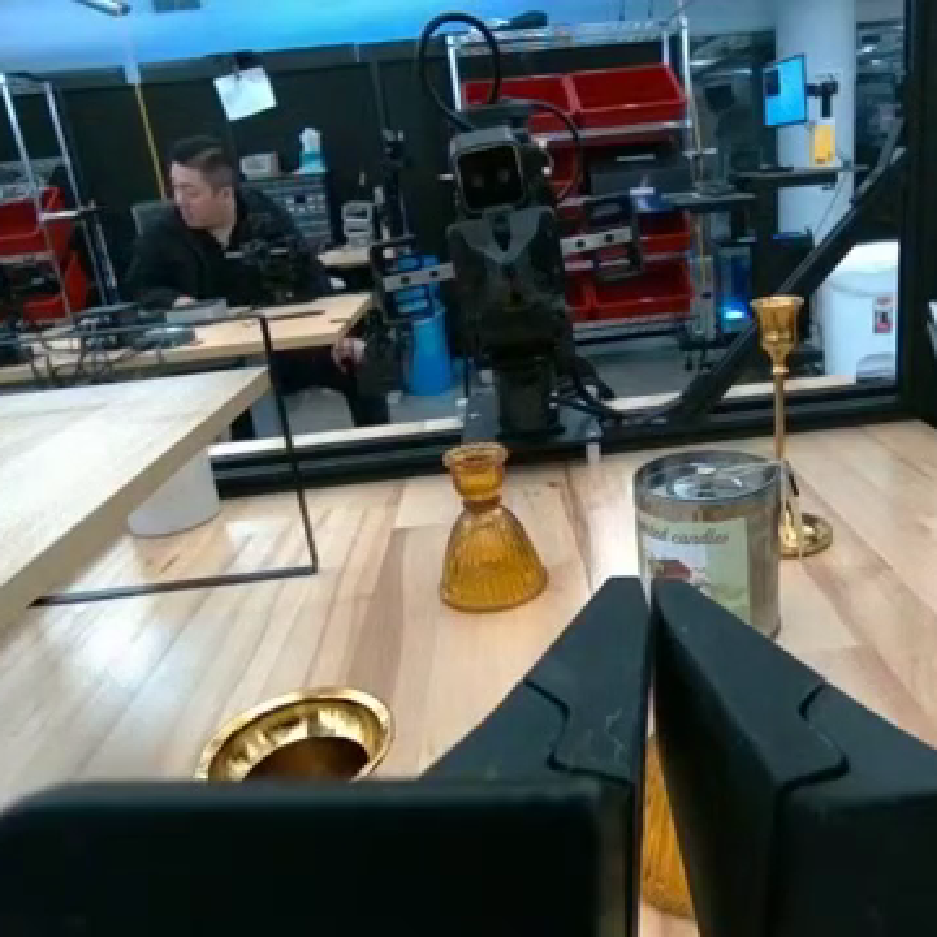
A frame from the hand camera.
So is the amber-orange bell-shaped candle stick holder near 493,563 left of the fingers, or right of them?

left

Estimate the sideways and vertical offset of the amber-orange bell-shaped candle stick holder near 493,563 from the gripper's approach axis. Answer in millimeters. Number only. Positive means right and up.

-59, -168

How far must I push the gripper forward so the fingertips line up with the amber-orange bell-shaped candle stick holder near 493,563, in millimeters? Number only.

366

